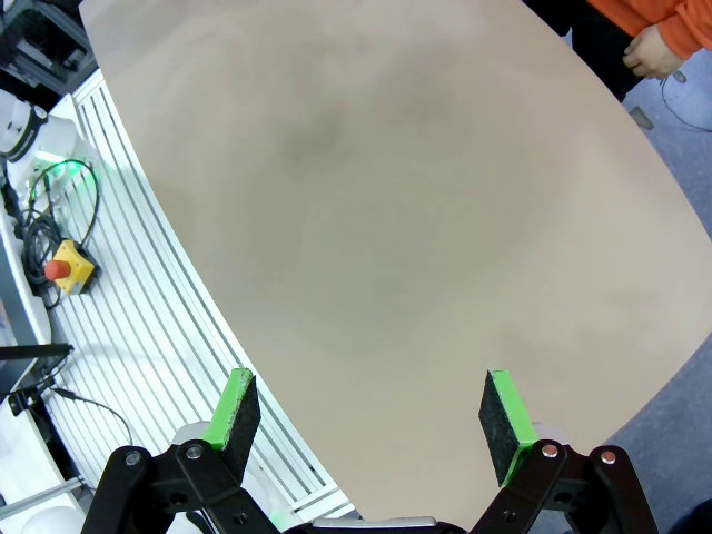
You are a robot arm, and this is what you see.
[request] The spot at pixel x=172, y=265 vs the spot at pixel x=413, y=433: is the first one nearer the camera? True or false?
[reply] False.
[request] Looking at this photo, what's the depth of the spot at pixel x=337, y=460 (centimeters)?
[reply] ~44.5 centimeters.
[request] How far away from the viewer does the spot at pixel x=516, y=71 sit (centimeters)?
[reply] ~45.8 centimeters.
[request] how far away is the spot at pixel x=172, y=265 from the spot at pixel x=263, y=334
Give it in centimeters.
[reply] ~28.6 centimeters.
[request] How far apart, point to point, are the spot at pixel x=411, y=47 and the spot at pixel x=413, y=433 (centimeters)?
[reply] ~48.6 centimeters.
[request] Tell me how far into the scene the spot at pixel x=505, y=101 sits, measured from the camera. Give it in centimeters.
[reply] ~45.6 centimeters.
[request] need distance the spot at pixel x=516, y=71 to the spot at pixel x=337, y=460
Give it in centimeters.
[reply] ~53.8 centimeters.
